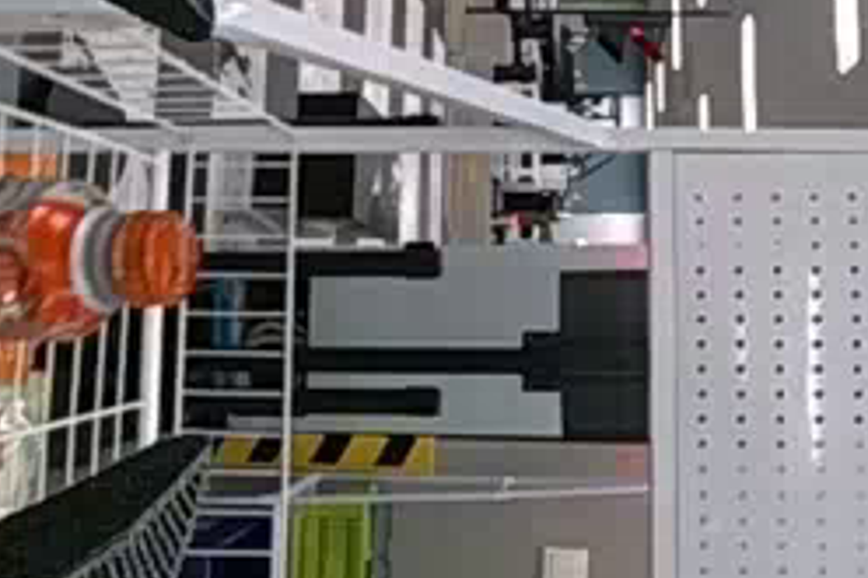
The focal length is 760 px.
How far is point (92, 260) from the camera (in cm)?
28.3
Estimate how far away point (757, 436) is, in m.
0.488
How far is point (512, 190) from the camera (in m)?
7.926
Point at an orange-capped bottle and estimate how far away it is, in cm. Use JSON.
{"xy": [19, 260], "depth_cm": 27.3}
